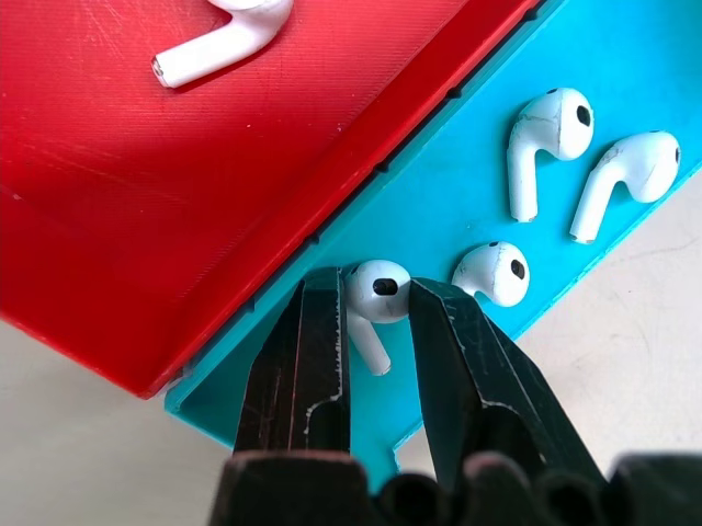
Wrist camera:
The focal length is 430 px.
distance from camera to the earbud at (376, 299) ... 3.8in
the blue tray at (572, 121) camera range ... 4.2in
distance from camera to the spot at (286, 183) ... 4.3in
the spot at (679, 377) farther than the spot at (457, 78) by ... 3.8in
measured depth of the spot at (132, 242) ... 4.1in
